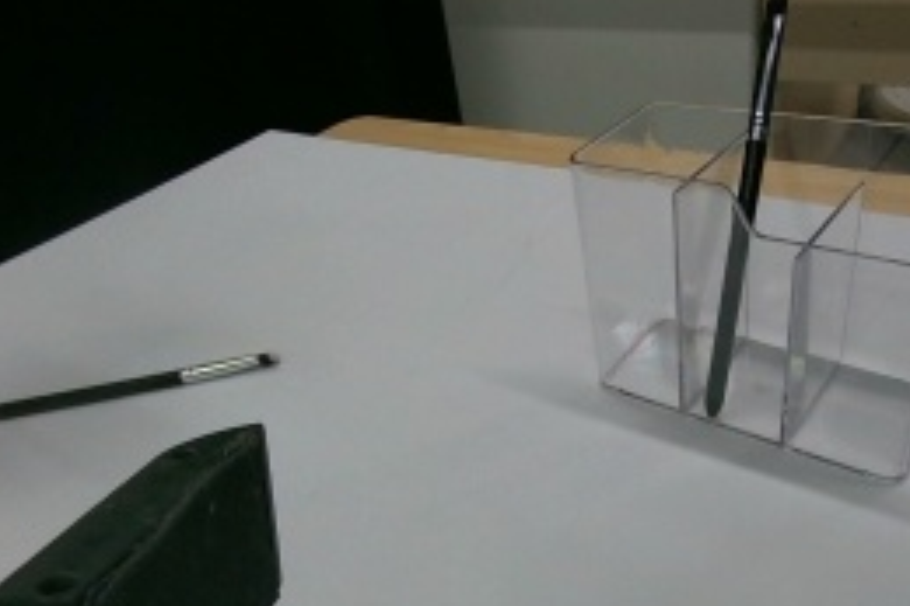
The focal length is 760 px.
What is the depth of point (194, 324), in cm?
42.3
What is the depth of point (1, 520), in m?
0.32
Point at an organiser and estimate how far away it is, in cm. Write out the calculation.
Position in the image: (866, 229)
Edges: (718, 423), (803, 116)
Apparent size = √((803 − 718)² + (423 − 116)²) = 319 px
Actual size ≈ 11.4 cm
Depth = focal length × actual size / apparent size = 760 × 11.4 / 319 = 27.2 cm
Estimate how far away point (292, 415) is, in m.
0.34
